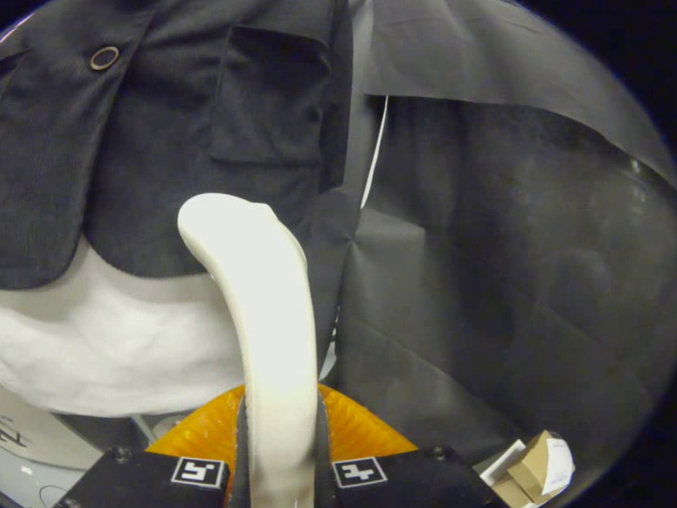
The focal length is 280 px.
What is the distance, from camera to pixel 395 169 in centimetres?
76.7

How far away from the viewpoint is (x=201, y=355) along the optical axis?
214 mm

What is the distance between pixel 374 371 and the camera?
0.836 metres

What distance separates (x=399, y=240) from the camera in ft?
2.556

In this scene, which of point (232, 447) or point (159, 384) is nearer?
point (232, 447)

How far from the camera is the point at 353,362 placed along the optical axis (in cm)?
87.4

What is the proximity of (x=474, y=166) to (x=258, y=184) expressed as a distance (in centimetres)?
55.3

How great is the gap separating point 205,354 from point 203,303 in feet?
0.184

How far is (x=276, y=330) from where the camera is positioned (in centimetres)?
11.2

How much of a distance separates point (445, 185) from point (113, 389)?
0.765m

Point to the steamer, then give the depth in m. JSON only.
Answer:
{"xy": [265, 323], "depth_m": 0.113}

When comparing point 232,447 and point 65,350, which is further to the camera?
point 65,350

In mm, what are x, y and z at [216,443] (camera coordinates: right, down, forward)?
(-40, 79, 71)

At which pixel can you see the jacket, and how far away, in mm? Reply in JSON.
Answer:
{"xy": [174, 133], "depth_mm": 157}

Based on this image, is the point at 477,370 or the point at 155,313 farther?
the point at 477,370

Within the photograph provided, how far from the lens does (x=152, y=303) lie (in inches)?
7.29

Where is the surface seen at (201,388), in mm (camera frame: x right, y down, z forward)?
(-127, 149, 215)

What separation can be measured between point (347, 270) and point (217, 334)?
654mm

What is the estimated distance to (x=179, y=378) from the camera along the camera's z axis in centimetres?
20.2
